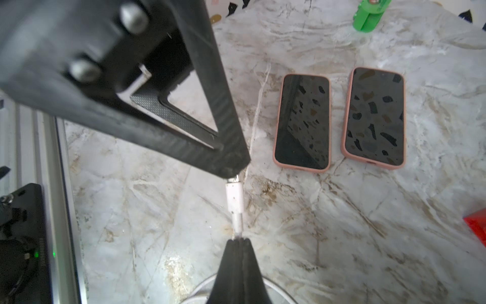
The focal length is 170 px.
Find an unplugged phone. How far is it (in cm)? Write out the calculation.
Location: (302, 140)
Opposite edges: (277, 121), (330, 125)
Size in pixels = √((330 − 277)² + (125 − 121)²) = 53 px
Real size ≈ 7.3 cm
Depth = focal length × real size ÷ size in pixels = 170 × 7.3 ÷ 53 = 23.4 cm
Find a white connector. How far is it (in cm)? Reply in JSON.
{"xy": [237, 198], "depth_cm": 9.3}
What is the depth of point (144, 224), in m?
0.22
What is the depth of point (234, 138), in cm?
7.4
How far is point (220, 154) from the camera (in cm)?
7.5
